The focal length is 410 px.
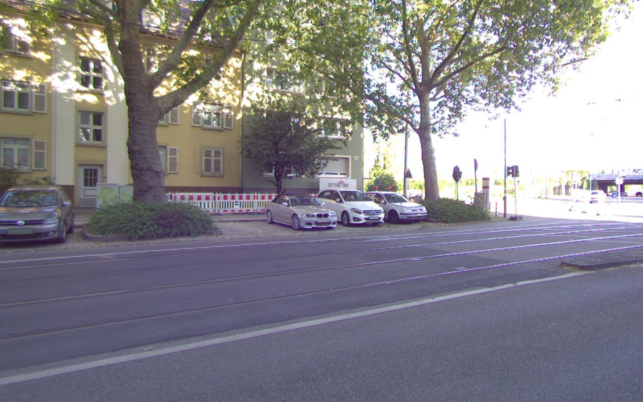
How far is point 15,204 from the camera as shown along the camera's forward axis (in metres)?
11.6

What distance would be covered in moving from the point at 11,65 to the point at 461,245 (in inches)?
954

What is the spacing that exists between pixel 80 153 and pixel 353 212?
16337 mm

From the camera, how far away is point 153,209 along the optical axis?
13.7 metres

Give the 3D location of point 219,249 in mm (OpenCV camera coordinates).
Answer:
(-2329, 1061, 9595)

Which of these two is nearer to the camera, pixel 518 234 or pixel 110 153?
pixel 518 234

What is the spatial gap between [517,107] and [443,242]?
15.8 meters

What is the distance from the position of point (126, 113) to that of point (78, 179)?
1195 cm

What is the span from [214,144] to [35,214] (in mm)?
16492

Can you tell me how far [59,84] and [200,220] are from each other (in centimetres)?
1514

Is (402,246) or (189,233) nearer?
(402,246)

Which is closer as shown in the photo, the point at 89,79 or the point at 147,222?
the point at 147,222

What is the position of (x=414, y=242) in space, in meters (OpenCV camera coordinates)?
(2.42, 1.04, 10.64)

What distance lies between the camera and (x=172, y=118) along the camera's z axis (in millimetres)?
26016

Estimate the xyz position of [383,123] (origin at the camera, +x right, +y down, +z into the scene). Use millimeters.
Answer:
(3006, -3619, 19612)

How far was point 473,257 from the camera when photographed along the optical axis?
830 centimetres

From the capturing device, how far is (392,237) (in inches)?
467

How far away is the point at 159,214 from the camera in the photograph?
1354cm

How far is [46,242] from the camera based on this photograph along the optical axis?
38.5 feet

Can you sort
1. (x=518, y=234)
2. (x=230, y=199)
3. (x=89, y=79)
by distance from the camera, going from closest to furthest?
(x=518, y=234) < (x=230, y=199) < (x=89, y=79)

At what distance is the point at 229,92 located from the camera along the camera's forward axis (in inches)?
1095

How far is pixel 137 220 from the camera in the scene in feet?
43.1

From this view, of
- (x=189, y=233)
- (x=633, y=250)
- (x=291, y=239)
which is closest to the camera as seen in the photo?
(x=633, y=250)
